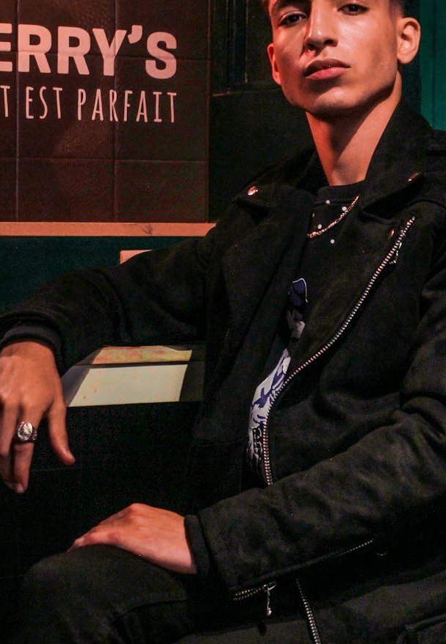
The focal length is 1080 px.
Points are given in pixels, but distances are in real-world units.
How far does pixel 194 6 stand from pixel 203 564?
6.54ft

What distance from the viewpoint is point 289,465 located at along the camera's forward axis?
62.7 inches

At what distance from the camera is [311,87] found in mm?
1791

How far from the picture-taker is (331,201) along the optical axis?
5.93 ft

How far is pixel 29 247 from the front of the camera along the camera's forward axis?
2.70 meters

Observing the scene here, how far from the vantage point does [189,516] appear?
1.47 meters

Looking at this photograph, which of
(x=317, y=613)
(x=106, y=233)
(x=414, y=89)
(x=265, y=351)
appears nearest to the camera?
(x=317, y=613)

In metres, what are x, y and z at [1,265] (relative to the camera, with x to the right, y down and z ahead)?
(-0.54, -0.14, 2.67)

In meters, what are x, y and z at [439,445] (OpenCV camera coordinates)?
(0.29, 0.16, 1.43)

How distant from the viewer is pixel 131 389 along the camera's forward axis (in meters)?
1.82

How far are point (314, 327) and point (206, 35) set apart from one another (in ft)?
5.47

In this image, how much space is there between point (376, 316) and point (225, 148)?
4.70ft

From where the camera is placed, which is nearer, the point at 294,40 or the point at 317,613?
the point at 317,613

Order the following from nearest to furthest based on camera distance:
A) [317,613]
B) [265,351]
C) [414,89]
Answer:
1. [317,613]
2. [265,351]
3. [414,89]

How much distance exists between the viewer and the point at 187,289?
199cm

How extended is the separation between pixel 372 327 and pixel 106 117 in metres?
1.60

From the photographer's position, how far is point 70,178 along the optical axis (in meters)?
2.94

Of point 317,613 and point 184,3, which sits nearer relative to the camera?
point 317,613

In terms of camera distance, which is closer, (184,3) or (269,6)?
(269,6)

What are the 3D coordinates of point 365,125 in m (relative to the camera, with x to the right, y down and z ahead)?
(0.24, -0.33, 1.80)

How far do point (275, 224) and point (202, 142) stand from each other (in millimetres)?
1313

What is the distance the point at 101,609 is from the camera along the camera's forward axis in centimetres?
142

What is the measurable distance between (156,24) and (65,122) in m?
0.38
